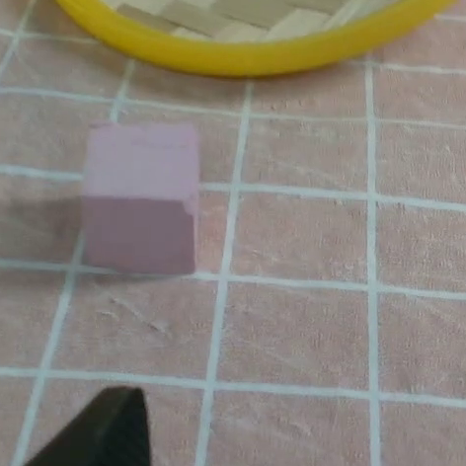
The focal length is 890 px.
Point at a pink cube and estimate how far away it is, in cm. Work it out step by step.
Pixel: (141, 170)
Edge pixels: (140, 272), (141, 124)
Span in the image = √((141 - 140)² + (272 - 124)²) = 148 px
True span ≈ 4.7 cm
Distance = focal length × true span / span in the image = 890 × 4.7 / 148 = 28.3 cm
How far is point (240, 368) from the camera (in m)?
0.262
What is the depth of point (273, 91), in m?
0.351
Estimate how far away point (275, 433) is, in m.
0.249
